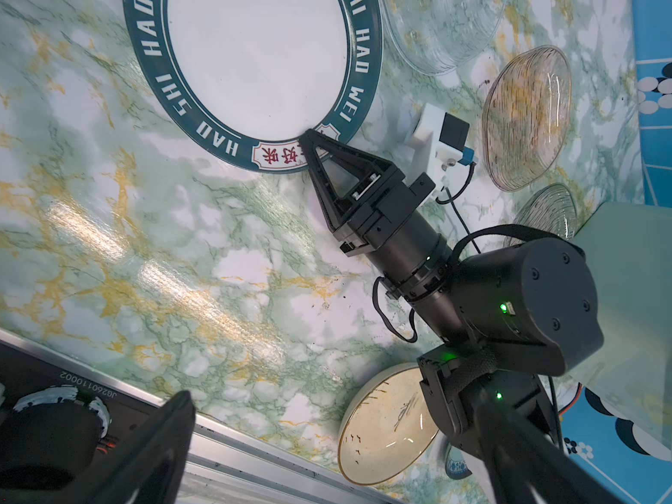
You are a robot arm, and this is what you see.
Guess how far the blue-white plate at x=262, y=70 is from the lens. Give it in metres.
0.228m
left or right of the jaws: the blue-white plate
Left
In the wrist cam, what up/down offset separates the end effector's pointing axis from the blue-white plate? Give it in metres.
Up: 0.099m
